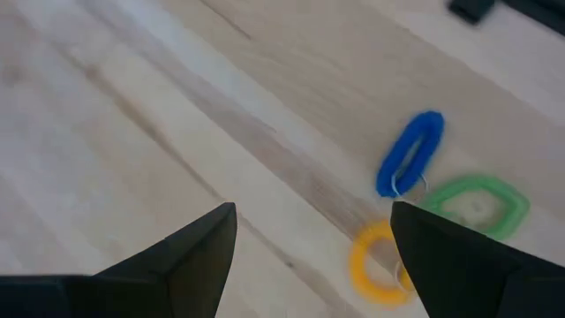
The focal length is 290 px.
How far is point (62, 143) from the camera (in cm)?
27.6
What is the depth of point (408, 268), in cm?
9.4
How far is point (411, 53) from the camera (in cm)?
19.8
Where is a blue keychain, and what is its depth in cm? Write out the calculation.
Position in the image: (425, 128)
Endpoints: (383, 195), (439, 113)
Size in the image = √((439 - 383)² + (195 - 113)²) = 99 px
Real size ≈ 6.5 cm
Distance from the camera = focal length · real size / size in the image = 290 · 6.5 / 99 = 19.0 cm
